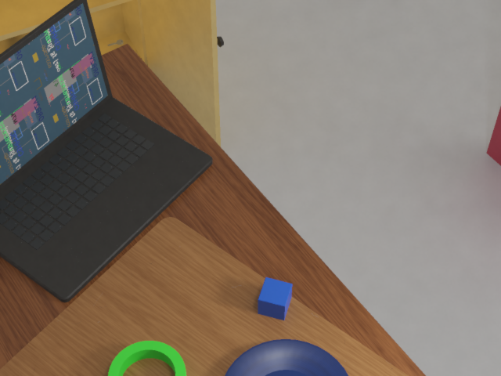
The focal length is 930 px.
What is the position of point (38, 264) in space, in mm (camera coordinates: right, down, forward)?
(-310, 112, 1368)

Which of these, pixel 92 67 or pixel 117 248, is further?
pixel 92 67

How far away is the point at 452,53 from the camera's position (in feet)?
9.570

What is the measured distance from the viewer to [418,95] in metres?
2.802

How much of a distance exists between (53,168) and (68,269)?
7.83 inches

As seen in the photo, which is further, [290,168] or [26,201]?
[290,168]

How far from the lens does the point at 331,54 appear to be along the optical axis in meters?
2.914

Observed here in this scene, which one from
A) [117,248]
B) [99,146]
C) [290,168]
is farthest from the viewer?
[290,168]

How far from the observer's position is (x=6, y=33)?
2.547 meters

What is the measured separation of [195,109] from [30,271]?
131.9 centimetres

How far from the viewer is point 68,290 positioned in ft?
4.397

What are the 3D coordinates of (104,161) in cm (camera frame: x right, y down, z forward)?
(-23.3, -4.2, 148.9)

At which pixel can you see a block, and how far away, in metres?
(275,298), 1.299 metres

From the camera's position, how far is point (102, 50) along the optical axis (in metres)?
2.899

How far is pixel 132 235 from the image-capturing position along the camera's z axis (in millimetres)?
1401

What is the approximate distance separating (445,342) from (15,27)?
4.652ft

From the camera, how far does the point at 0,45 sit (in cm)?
277.5

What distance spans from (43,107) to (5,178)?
0.410 ft
